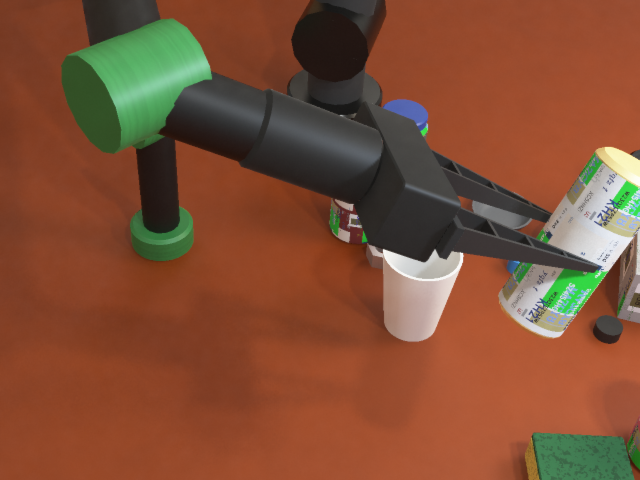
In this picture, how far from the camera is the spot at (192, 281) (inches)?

43.2 inches

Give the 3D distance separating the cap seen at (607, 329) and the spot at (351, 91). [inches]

19.7 inches

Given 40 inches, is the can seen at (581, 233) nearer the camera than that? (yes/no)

Yes

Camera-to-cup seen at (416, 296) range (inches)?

38.7 inches

